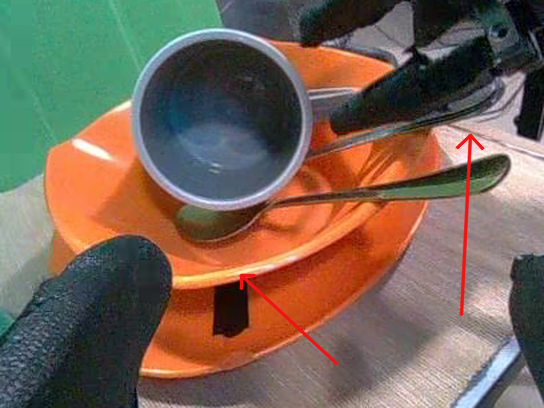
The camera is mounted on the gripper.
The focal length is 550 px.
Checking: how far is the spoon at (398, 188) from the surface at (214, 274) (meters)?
0.073 metres

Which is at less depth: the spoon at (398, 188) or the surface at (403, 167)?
the spoon at (398, 188)

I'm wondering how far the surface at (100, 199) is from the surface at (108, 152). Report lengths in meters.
0.033 metres

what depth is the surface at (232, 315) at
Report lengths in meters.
0.246 metres

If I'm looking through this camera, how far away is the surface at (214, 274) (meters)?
0.194 metres

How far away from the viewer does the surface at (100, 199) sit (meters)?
0.280 metres

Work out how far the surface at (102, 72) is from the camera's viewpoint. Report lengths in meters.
0.403 metres

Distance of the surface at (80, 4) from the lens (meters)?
0.376 metres

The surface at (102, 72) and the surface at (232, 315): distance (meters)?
0.241 metres

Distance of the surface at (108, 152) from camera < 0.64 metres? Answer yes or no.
yes

